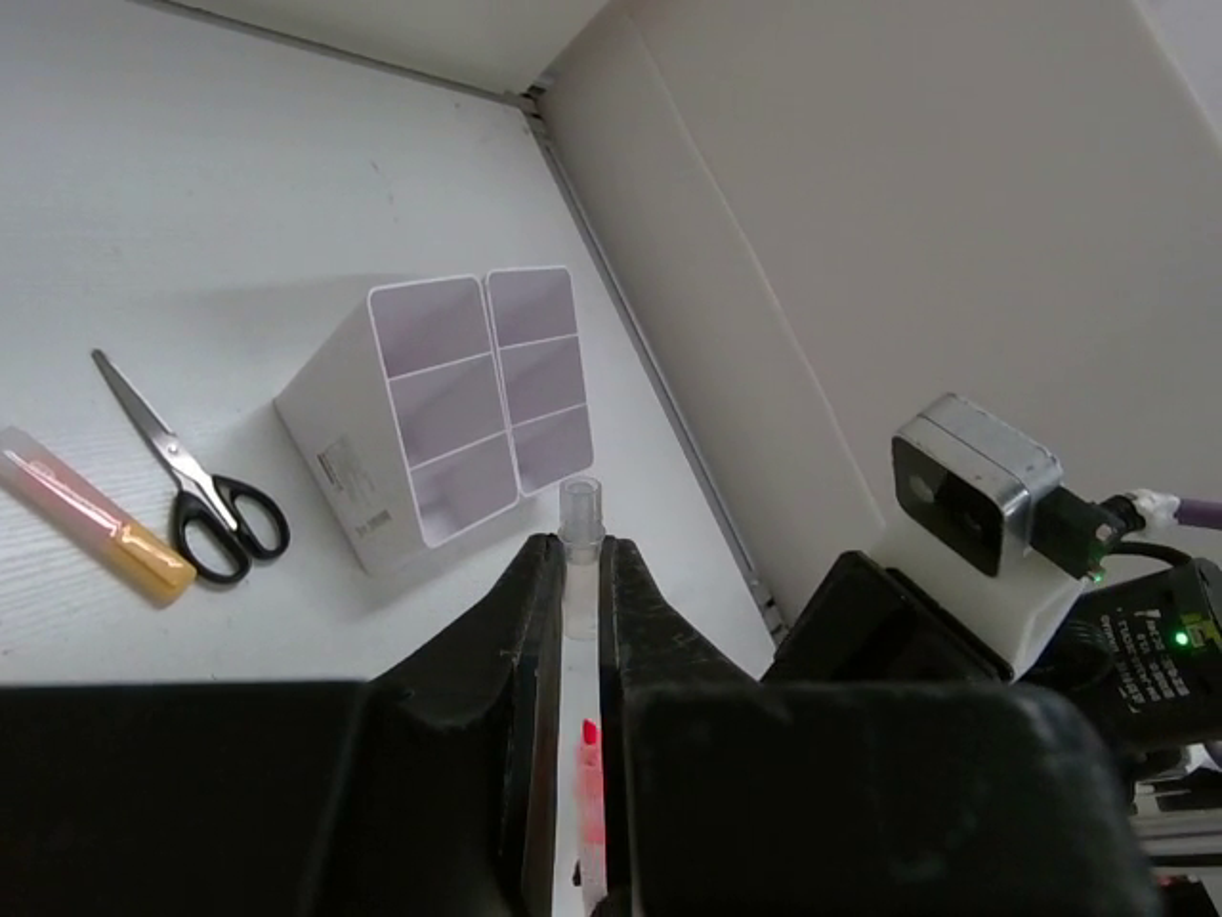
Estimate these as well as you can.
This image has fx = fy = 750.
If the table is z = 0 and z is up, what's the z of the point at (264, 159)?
0mm
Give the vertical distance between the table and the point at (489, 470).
60mm
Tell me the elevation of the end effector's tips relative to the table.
346mm
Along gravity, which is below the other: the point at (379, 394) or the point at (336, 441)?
the point at (336, 441)
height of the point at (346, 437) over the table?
55mm
